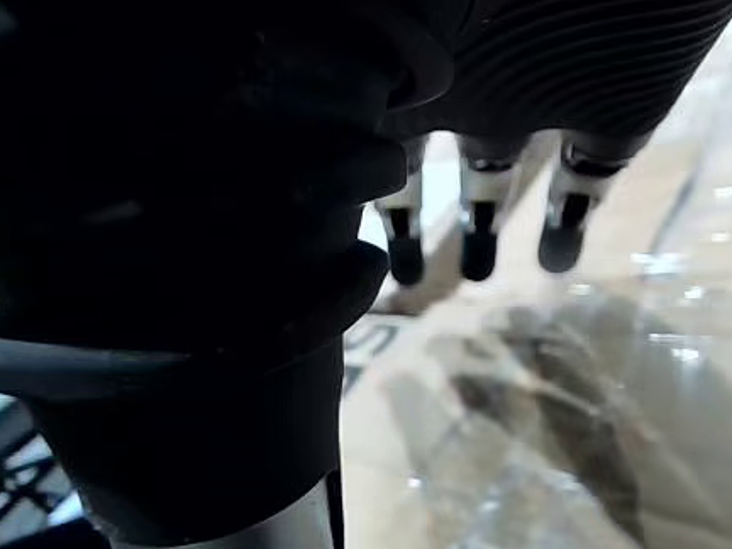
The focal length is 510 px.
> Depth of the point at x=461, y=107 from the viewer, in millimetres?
88 mm
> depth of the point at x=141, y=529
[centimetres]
6.4 cm
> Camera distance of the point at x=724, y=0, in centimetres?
6.7 cm
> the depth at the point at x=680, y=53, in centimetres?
7.4 cm
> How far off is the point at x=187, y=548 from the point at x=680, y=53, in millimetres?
96 mm
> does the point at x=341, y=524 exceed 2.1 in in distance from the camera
yes
